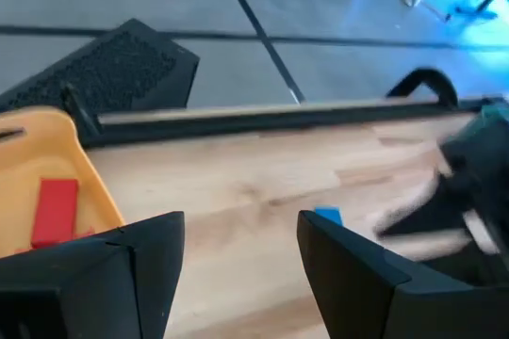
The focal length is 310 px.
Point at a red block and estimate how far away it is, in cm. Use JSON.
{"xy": [57, 193], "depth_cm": 26.8}
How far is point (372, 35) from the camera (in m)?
2.690
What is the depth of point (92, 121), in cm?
30.2
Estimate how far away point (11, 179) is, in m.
0.276
